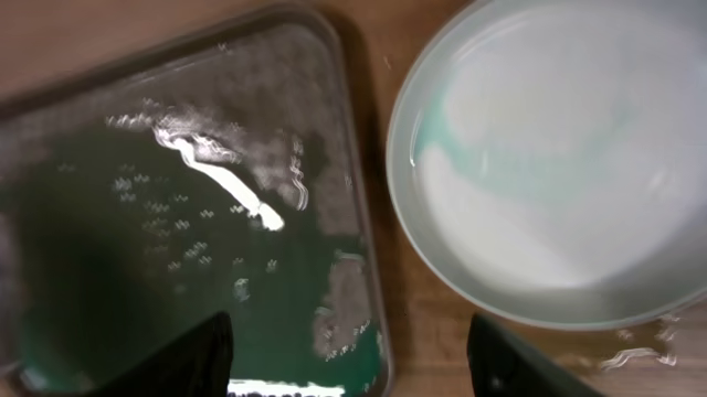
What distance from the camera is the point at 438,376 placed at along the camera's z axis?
0.240 meters

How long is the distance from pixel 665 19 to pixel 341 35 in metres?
0.178

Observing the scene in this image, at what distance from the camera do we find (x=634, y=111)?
19.2 cm

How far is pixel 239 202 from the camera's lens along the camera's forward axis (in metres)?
0.274

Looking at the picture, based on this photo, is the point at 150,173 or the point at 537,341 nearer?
the point at 537,341

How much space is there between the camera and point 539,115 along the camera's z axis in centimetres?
20.7

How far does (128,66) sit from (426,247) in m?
0.279

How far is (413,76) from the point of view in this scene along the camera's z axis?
20.5 centimetres

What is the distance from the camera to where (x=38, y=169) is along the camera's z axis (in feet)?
1.101

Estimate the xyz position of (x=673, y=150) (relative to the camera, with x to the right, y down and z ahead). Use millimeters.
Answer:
(171, -25, 188)

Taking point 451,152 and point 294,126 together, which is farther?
point 294,126

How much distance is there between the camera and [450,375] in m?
0.237

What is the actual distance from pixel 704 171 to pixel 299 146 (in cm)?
23.3

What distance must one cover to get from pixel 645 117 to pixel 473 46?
0.099 metres

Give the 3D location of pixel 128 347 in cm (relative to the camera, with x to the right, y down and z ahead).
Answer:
(-19.7, 13.5, 31.6)

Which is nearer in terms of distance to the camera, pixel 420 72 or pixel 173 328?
pixel 420 72

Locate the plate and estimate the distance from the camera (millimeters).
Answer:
[563,154], 205 millimeters

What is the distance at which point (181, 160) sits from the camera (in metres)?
0.287
